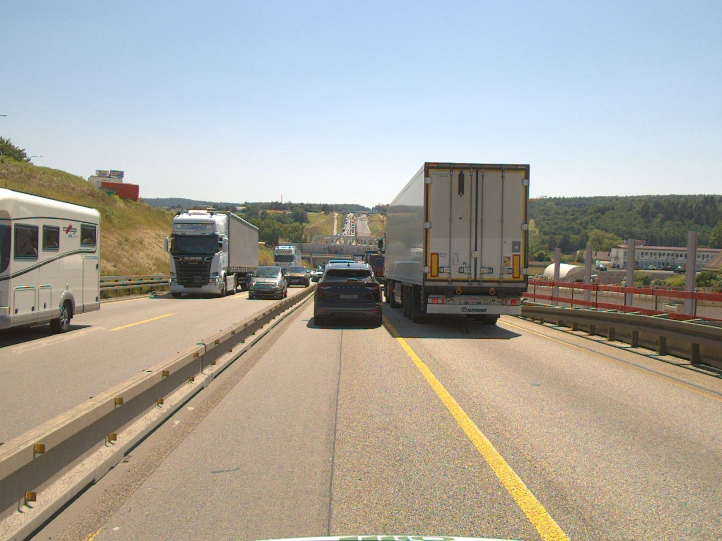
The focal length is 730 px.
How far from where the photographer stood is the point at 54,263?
1487 centimetres

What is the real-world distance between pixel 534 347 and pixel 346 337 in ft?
12.9

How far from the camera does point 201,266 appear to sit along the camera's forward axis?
114 feet

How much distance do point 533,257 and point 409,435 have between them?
11.6 m

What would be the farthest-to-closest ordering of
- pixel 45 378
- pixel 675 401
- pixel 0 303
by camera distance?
pixel 0 303
pixel 45 378
pixel 675 401

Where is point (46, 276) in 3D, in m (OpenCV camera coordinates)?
(-6.28, 0.11, 14.53)

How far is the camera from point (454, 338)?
1601 cm

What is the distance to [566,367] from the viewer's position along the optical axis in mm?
11461

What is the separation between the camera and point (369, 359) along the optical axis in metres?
12.0

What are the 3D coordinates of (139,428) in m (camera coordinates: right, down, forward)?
(-1.89, 1.28, 6.23)

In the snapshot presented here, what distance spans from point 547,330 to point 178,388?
1234 centimetres

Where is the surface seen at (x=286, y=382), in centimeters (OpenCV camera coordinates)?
(-98, 141, 962)

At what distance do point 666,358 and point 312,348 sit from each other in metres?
6.33

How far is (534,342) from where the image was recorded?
50.1 feet

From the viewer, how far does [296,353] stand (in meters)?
12.9

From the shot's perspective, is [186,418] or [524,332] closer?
[186,418]

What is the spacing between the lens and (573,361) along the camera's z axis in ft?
40.0

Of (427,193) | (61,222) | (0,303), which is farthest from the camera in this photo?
(427,193)

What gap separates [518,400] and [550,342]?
7.20 m

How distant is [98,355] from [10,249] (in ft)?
9.70

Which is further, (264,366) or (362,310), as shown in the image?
(362,310)

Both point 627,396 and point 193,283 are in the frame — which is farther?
point 193,283

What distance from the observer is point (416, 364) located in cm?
1136
